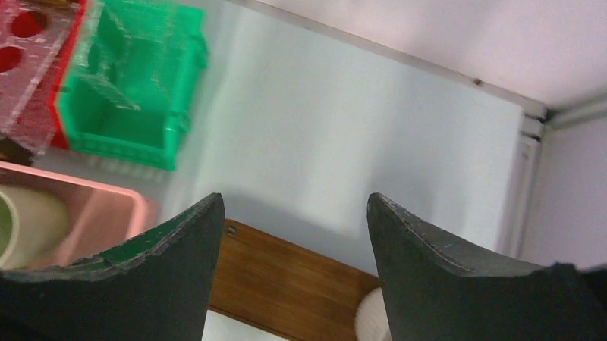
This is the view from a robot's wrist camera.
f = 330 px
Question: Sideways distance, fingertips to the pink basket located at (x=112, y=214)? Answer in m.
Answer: 0.219m to the left

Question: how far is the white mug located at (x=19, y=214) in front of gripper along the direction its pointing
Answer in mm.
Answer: 68mm

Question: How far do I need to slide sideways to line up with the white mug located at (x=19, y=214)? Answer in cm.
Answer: 25.4cm to the left

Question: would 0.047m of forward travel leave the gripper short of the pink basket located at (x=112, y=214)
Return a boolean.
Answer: True

